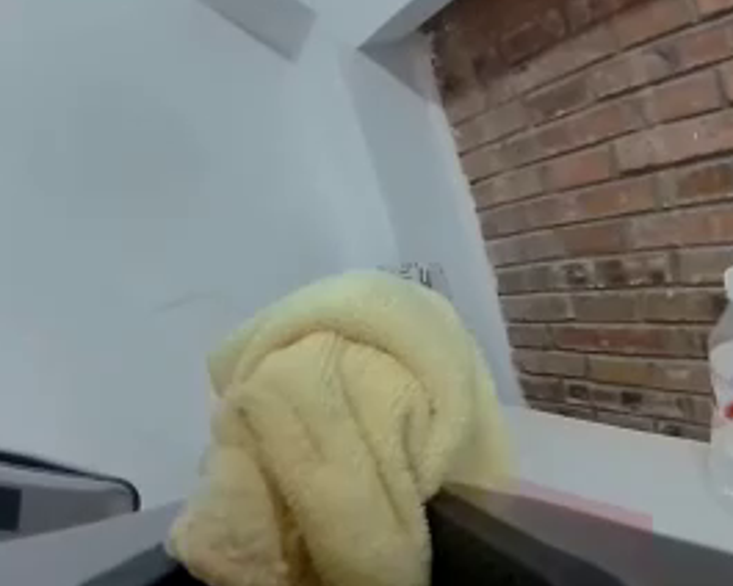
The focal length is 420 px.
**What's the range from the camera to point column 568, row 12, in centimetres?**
53.5 cm

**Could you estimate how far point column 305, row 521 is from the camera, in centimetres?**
7.7 cm

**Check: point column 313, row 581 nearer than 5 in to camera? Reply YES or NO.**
YES

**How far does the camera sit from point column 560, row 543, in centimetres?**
6.9 cm

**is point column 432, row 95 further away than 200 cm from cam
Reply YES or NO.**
NO

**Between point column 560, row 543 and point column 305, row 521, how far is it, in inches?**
1.9 in

